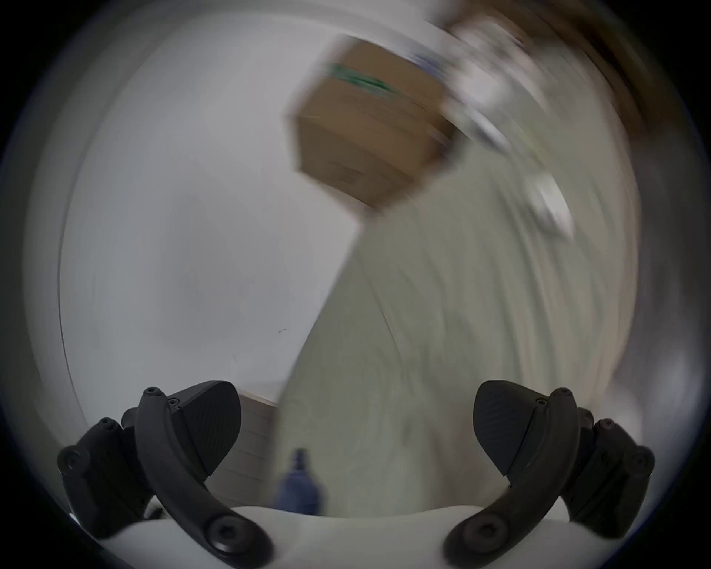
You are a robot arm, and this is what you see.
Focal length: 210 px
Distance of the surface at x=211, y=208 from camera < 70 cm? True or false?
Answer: false
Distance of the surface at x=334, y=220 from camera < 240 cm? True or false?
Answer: true
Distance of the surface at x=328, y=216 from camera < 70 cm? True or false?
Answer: false
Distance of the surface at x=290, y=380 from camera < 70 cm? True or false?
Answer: false
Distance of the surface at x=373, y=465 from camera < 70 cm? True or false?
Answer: true
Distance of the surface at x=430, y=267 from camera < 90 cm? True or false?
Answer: true
